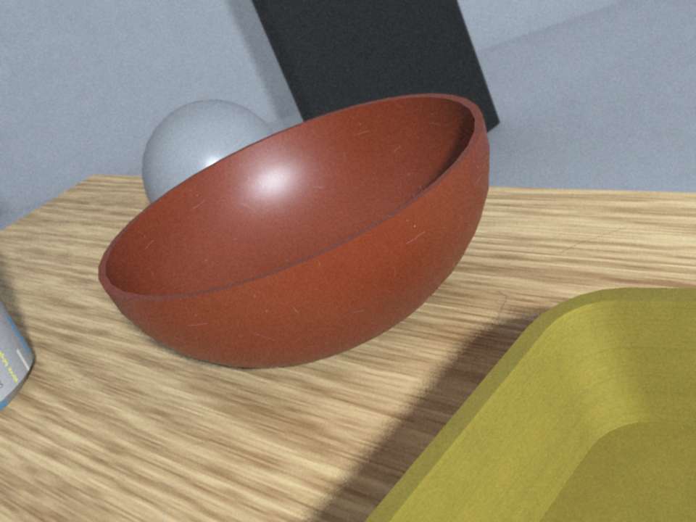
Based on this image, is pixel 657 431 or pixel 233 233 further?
pixel 233 233

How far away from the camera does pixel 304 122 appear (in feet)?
1.488

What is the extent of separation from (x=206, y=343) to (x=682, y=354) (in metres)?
0.152

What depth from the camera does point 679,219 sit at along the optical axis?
14.62 inches

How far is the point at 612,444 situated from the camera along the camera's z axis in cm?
27.5

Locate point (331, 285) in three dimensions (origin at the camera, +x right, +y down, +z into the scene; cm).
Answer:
(-0.5, 0.7, 32.7)

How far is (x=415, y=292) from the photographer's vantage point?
1.145ft

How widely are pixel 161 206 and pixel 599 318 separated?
0.219 meters

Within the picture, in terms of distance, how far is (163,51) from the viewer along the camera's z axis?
3.148 m

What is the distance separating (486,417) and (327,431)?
0.335ft

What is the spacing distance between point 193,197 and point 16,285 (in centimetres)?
19.1

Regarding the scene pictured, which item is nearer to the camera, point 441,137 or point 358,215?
point 441,137

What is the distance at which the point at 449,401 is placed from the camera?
327 mm

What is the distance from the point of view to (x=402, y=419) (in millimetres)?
328

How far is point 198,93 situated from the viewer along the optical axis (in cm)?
319.2

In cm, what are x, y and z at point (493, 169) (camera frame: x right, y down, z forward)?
(29.5, -18.6, 221.9)

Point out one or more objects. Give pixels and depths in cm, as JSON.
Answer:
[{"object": "bowl", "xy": [301, 217], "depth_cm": 45.5}]

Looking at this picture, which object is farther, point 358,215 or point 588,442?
point 358,215
